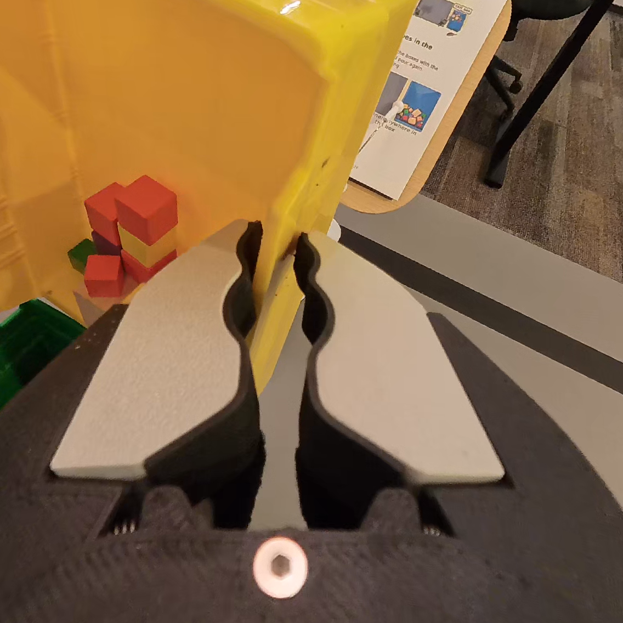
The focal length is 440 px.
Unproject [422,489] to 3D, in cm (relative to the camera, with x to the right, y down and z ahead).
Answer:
(1.5, 2.4, 6.7)

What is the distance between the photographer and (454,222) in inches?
26.19

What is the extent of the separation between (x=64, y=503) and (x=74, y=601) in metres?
0.015

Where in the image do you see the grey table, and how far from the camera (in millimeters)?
(607, 422), 537 millimeters

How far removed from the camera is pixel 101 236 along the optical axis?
0.789 feet

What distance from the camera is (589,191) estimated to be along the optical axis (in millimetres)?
2042

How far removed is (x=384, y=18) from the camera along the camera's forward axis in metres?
0.097

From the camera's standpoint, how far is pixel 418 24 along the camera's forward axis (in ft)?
1.217

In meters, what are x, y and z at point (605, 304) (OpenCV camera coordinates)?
(0.400, -0.019, 0.641)

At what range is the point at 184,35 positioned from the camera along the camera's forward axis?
16.6 cm

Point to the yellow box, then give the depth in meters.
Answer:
[123,34], 0.180 meters

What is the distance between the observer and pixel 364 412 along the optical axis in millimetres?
75

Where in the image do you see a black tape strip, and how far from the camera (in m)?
(493, 320), 0.580 m

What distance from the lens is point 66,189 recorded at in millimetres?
265

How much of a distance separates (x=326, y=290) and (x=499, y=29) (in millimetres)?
392
